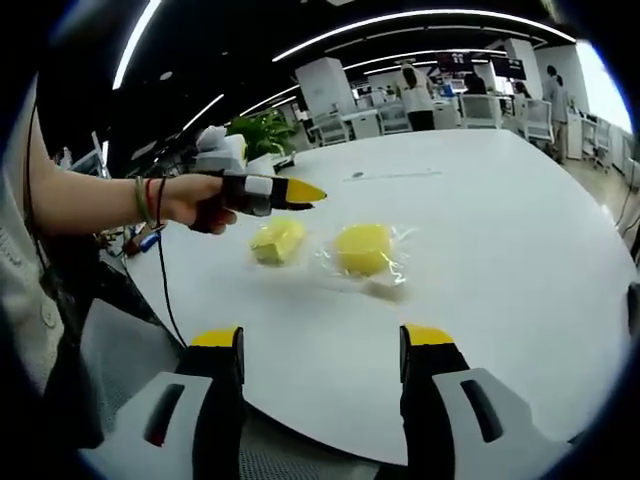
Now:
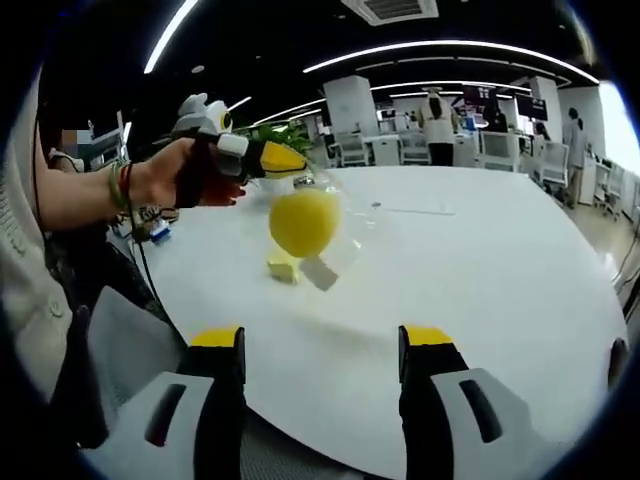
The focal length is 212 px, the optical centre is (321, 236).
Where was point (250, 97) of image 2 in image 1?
[223, 95]
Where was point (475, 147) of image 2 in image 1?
[455, 112]
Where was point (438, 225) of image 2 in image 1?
[426, 186]
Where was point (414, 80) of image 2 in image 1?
[386, 55]
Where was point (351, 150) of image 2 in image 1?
[331, 131]
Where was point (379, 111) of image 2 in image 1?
[354, 89]
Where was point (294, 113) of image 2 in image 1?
[269, 104]
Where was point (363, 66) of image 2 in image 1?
[332, 47]
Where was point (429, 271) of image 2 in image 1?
[422, 232]
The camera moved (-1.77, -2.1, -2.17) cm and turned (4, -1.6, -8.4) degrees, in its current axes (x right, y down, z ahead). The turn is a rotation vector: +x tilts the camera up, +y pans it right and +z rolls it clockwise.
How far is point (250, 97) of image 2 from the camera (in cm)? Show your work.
Match in image 1: (223, 95)
Lens distortion: too large to triangulate
Depth by eye ≈ 458.9 cm
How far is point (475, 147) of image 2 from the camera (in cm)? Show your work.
Match in image 1: (455, 112)
Lens distortion: too large to triangulate
Depth by eye ≈ 222.4 cm
